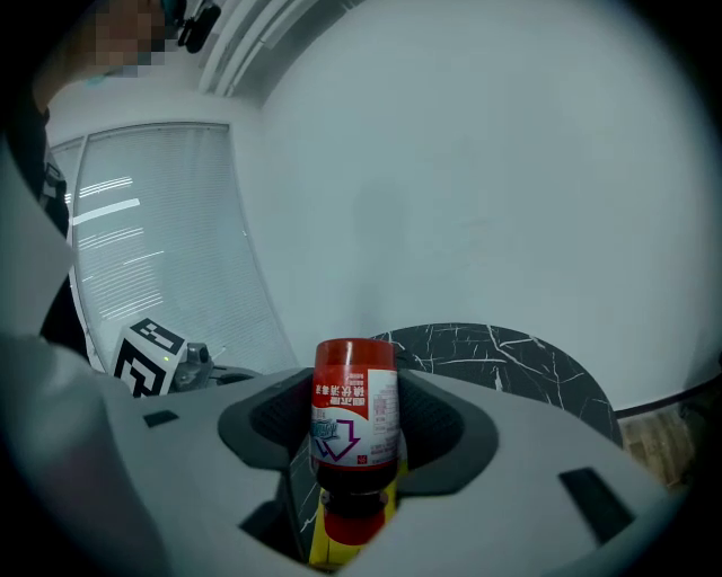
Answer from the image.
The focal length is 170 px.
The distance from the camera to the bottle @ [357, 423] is 0.06 metres.
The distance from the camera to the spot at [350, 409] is 0.07 metres.
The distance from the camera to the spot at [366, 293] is 0.85 metres.
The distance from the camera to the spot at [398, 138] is 0.56 metres.
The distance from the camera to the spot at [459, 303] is 0.62 metres.
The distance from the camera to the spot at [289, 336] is 1.21 metres.
